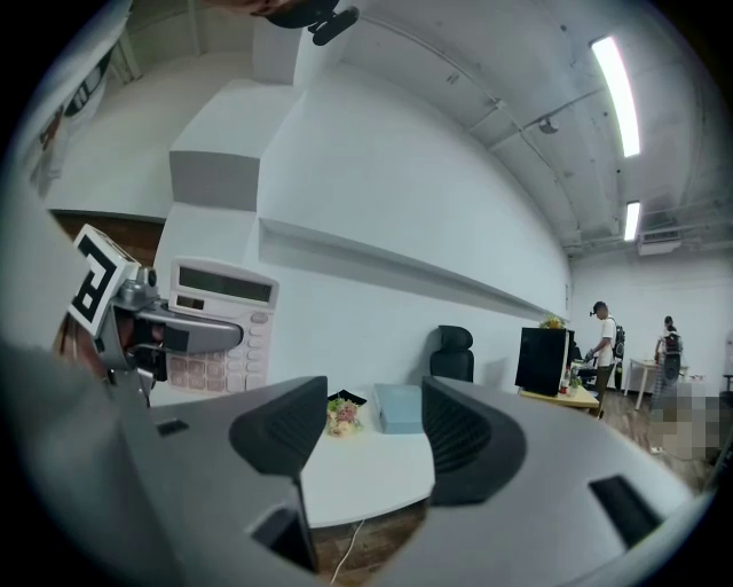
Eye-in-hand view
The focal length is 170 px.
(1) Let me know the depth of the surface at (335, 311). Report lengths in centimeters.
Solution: 85.9 cm from the camera.
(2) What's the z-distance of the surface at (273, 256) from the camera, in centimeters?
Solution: Somewhere near 75.2 cm.
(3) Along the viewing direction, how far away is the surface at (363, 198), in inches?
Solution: Around 30.4 in.
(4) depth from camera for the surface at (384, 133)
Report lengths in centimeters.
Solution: 85.3 cm or so.
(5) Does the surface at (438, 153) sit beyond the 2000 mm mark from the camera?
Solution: no
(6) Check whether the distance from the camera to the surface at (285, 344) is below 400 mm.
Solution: no
